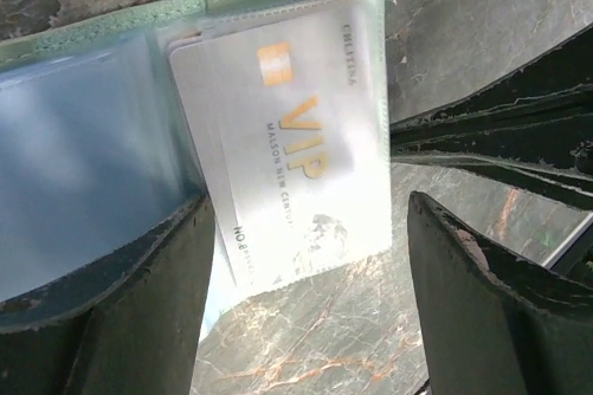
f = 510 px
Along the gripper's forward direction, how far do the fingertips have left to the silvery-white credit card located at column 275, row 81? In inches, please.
0.8 inches
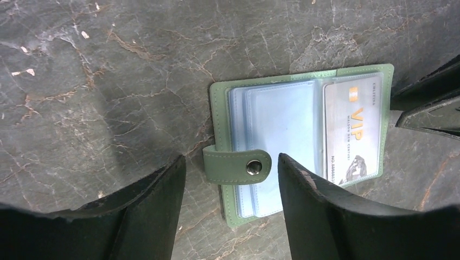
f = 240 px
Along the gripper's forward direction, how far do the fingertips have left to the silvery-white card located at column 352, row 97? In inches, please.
2.2 inches
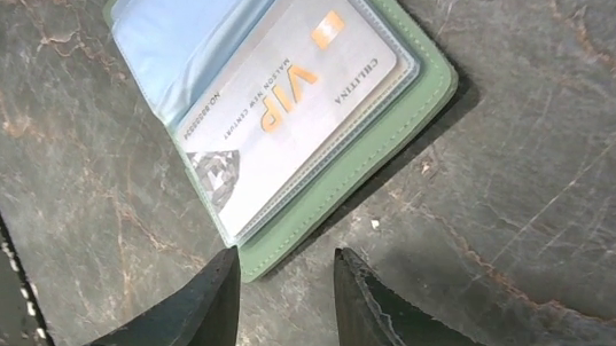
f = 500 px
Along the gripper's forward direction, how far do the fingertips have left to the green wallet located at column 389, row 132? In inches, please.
1.1 inches
